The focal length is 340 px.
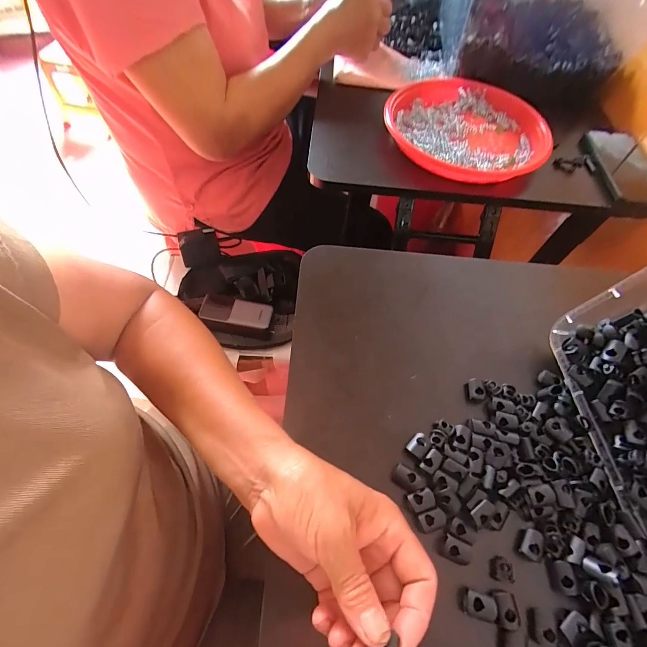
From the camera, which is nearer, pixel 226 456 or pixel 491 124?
pixel 226 456

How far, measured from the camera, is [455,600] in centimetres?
25.0

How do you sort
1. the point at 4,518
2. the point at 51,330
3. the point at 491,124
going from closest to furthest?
the point at 4,518
the point at 51,330
the point at 491,124

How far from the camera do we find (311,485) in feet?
0.665

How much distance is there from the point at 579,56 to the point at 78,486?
0.871 metres

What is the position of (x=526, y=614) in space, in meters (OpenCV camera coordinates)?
(0.143, 0.205, 0.242)

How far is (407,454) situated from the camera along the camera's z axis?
0.290 m

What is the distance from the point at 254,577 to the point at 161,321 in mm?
329

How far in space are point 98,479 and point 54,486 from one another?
0.088 feet

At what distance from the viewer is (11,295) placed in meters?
0.183

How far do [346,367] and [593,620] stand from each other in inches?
9.76

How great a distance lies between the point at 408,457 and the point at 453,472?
0.117 ft

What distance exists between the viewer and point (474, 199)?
480 mm

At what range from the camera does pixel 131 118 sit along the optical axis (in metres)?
0.580

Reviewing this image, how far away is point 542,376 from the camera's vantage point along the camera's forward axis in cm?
32.8

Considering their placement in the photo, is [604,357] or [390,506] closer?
[390,506]

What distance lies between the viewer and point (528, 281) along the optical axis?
38.8cm

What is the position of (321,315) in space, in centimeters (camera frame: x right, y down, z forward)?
(-0.2, -0.9, 35.5)

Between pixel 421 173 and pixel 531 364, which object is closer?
pixel 531 364

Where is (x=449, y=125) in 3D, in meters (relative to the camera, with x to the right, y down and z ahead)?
(0.193, -0.303, 0.526)

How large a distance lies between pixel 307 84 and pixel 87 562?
66.0cm

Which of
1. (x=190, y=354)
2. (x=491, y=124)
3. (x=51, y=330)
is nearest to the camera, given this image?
(x=51, y=330)

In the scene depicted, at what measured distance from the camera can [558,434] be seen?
28.9 centimetres
